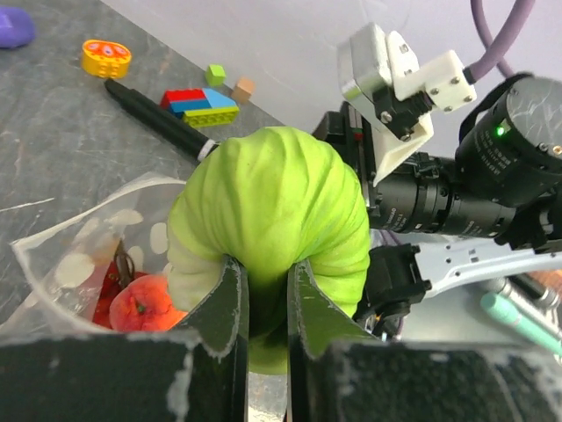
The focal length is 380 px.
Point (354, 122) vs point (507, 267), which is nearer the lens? point (354, 122)
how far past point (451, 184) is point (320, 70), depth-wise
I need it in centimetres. 39.0
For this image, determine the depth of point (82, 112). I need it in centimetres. 51.1
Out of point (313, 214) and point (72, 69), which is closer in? point (313, 214)
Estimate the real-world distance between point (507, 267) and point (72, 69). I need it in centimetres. 63.3
